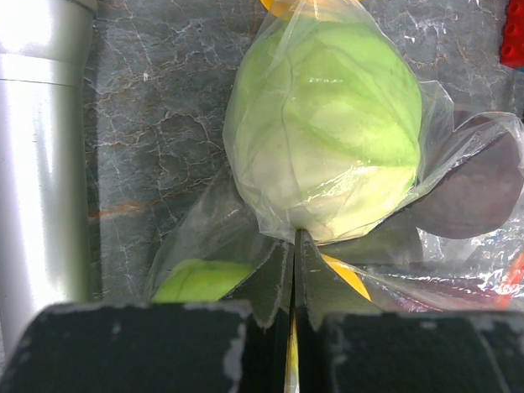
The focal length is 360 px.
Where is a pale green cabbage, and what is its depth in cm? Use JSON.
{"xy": [324, 109], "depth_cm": 12.8}
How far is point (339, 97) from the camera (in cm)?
13.0
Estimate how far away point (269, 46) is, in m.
0.138
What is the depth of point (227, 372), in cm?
3.1
